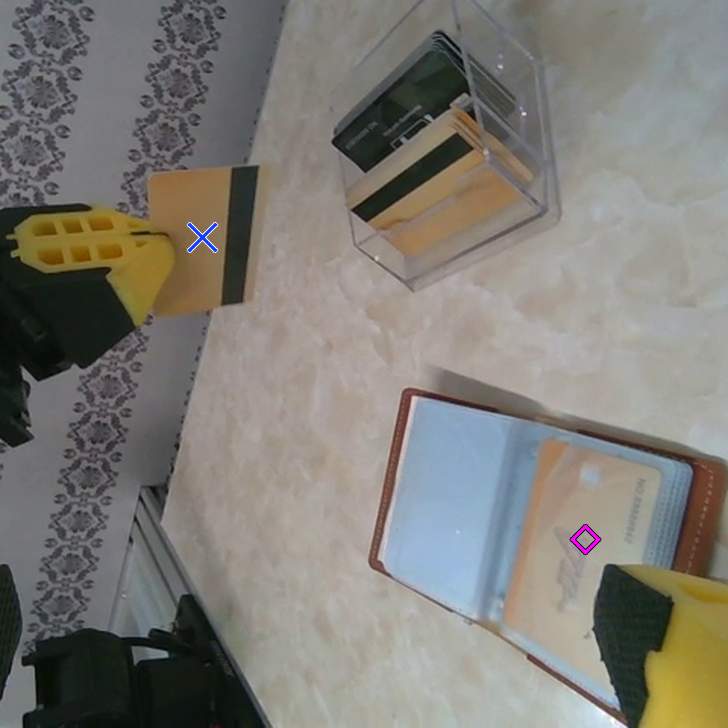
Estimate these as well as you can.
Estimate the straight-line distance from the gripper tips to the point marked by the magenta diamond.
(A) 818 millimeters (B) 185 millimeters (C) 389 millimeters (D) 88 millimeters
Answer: B
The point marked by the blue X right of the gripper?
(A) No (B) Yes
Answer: A
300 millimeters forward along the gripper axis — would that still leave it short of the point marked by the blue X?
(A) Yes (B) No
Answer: B
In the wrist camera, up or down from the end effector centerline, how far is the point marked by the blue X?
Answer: up 8 millimeters
